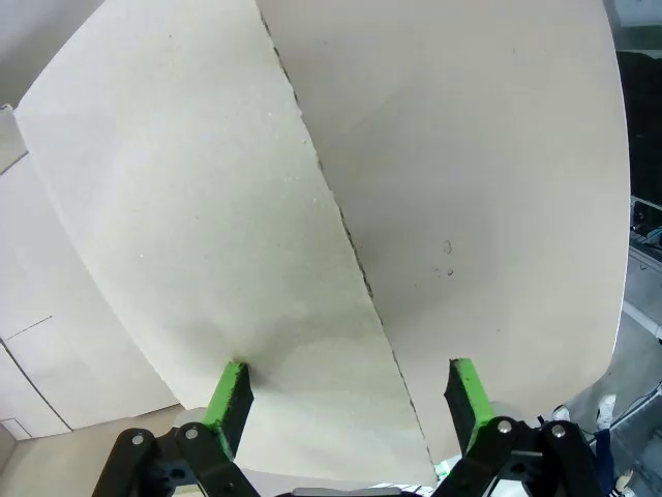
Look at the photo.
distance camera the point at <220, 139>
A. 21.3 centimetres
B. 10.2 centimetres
B. 10.2 centimetres
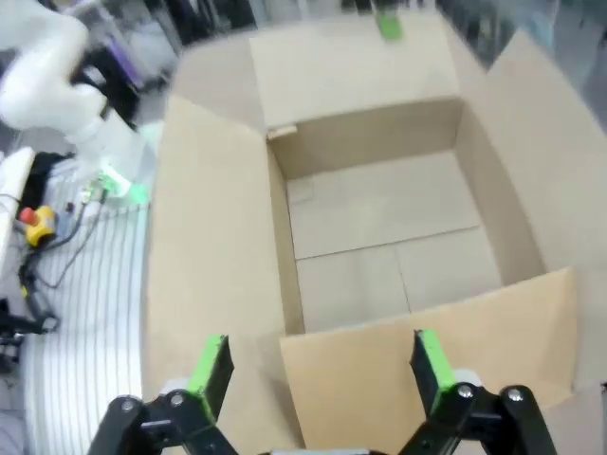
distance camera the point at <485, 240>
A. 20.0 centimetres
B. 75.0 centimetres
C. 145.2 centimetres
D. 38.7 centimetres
D. 38.7 centimetres
